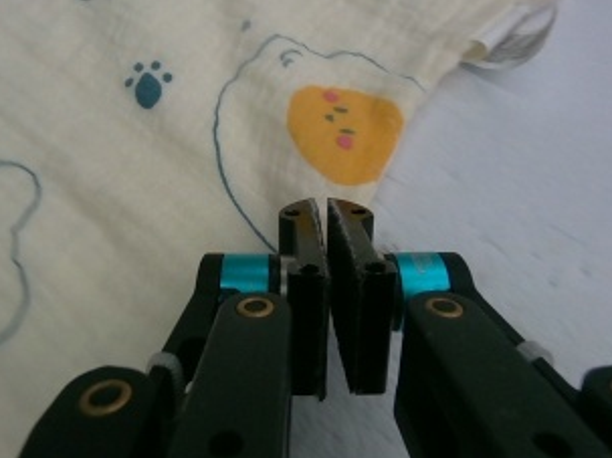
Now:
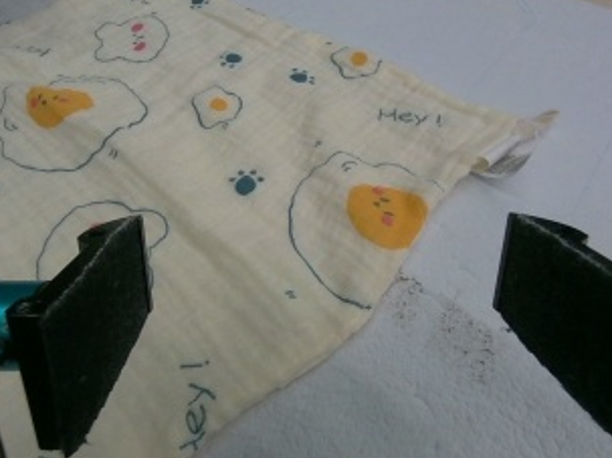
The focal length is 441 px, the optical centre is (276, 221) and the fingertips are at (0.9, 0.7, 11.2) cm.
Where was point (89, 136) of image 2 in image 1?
out of view
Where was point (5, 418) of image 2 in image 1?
out of view
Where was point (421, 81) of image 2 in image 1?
out of view
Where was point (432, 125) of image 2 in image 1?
out of view
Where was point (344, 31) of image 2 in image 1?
out of view
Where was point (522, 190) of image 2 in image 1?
[535, 88]
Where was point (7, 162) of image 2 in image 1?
out of view
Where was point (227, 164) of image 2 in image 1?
[118, 56]
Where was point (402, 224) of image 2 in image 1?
[367, 146]
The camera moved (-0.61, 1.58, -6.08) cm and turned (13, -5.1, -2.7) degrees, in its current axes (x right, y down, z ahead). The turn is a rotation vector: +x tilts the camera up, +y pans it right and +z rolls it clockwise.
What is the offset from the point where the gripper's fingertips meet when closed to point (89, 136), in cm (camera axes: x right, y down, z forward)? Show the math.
In image 1: out of view, so can't triangulate
Estimated depth ≈ 22.1 cm
Right of the camera = (x − centre x) × depth / focal length = (89 − 276) × 22.1 / 441 = -9.4 cm
Down from the camera = (y − centre y) × depth / focal length = (136 − 221) × 22.1 / 441 = -4.3 cm
From the fingertips = (right, down, depth) − fingertips = (-9.4, -4.3, 22.1) − (0.9, 0.7, 11.2) = (-10.3, -5.0, 10.9) cm
Would the fingertips close on that exact spot? no
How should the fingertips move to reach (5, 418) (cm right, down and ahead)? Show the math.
In image 1: out of view, so can't triangulate
Estimated depth ≈ 13.7 cm
Right of the camera = (x − centre x) × depth / focal length = (5 − 276) × 13.7 / 441 = -8.4 cm
Down from the camera = (y − centre y) × depth / focal length = (418 − 221) × 13.7 / 441 = 6.1 cm
From the fingertips = (right, down, depth) − fingertips = (-8.4, 6.1, 13.7) − (0.9, 0.7, 11.2) = (-9.3, 5.4, 2.5) cm
Would the fingertips close on that exact spot? no
